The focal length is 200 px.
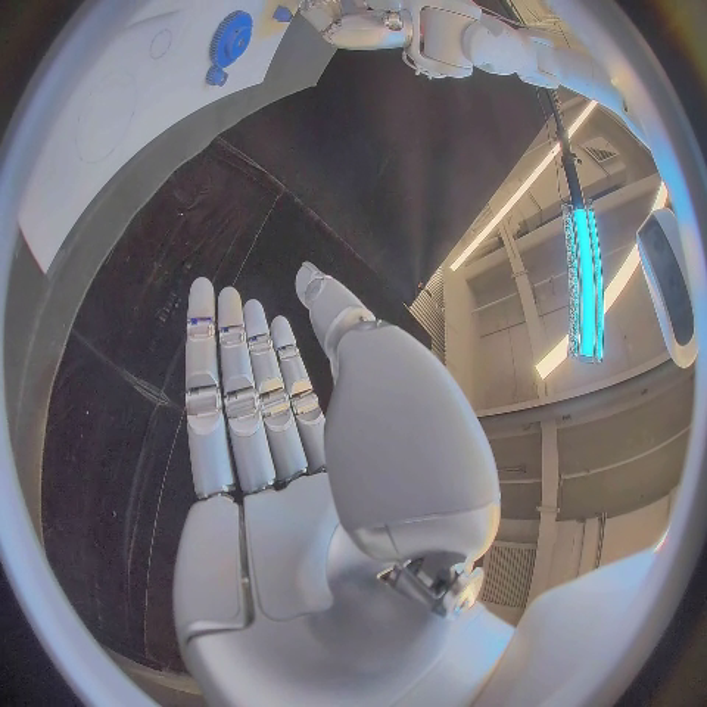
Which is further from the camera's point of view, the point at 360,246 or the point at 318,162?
the point at 360,246

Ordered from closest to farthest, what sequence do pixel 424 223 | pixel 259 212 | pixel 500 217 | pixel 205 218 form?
pixel 205 218 → pixel 259 212 → pixel 424 223 → pixel 500 217

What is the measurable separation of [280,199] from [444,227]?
94.7 cm

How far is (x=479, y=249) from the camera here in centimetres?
239.3

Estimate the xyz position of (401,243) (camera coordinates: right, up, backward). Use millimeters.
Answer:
(324, 521, -1097)

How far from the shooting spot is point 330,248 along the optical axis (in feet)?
3.051

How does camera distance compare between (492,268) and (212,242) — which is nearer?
(212,242)

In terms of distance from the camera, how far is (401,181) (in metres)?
0.870

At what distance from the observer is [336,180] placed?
0.830 meters

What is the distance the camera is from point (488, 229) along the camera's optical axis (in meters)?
1.820

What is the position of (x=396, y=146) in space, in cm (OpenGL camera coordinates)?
(24.3, 80.3, -75.3)

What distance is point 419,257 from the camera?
1.171m

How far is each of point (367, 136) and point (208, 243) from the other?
78.6cm

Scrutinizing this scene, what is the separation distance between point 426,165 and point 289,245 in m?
0.780

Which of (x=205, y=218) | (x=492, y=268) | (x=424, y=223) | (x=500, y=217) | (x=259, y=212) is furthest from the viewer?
(x=492, y=268)

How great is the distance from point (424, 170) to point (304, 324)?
2.944ft

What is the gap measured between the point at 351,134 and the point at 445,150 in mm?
503

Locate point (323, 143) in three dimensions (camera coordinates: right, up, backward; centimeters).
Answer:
(-10.8, 76.2, -71.2)

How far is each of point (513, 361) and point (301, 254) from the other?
265.8 centimetres

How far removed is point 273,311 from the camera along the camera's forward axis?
0.737 m

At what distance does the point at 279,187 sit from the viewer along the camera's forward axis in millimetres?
775

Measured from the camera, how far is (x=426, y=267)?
1228 mm

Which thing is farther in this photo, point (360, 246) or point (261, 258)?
point (360, 246)
